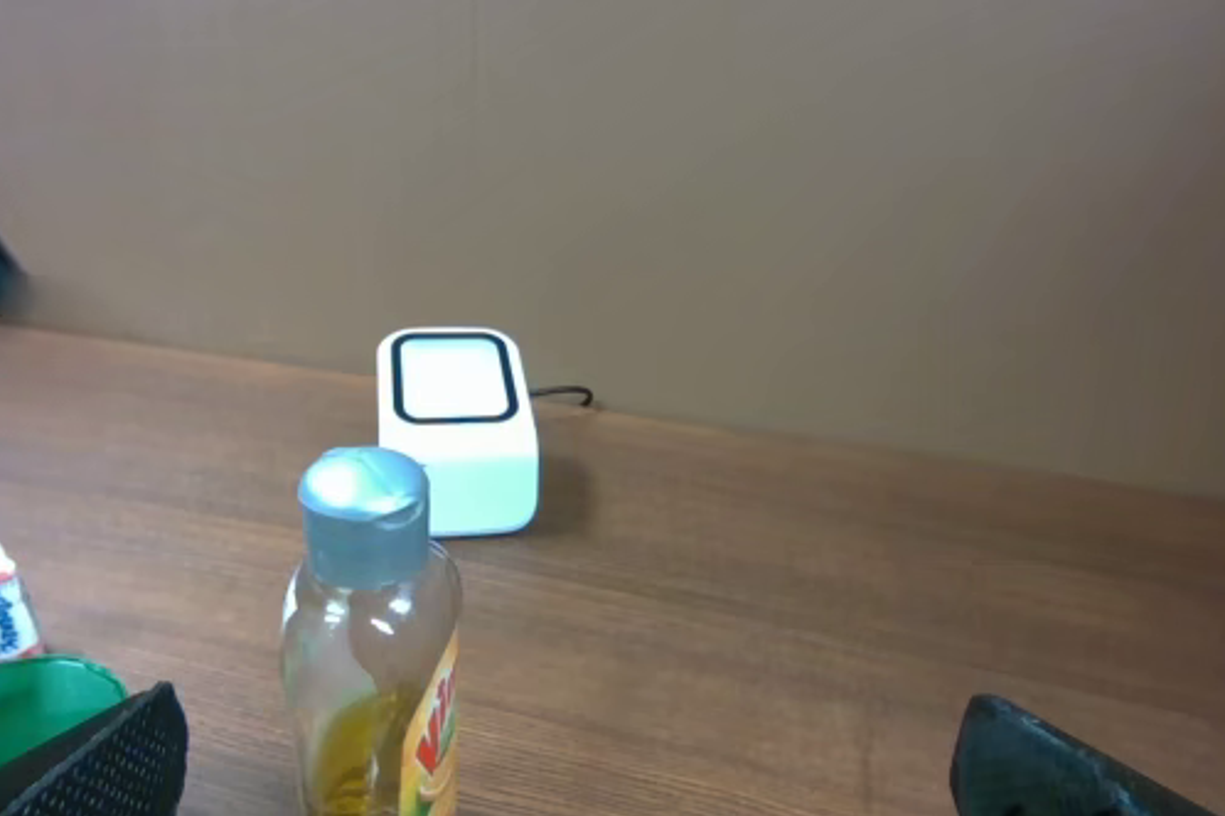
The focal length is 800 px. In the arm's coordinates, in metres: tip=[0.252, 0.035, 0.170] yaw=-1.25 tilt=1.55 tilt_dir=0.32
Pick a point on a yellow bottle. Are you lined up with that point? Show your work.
Yellow bottle: at (372, 605)
Spot straight below the gripper: below the image
Offset right in the image ≈ -0.046 m
Offset up in the image ≈ 0.088 m
Image right, in the arm's axes = (cos(yaw), sin(yaw)) = (cos(-1.25), sin(-1.25)) = (0.315, -0.949)
Image up, in the arm's axes = (-sin(yaw), cos(yaw)) = (0.949, 0.315)
Move = offset right × image right + offset up × image up = -0.046 × (0.315, -0.949) + 0.088 × (0.949, 0.315) = (0.069, 0.071) m
Goal = tip + move = (0.252, 0.035) + (0.069, 0.071) = (0.321, 0.106) m
Length of the move = √(0.069² + 0.071²) = 0.099 m
Lined up (within 0.02 m)? 0.099 ≥ 0.02, so no
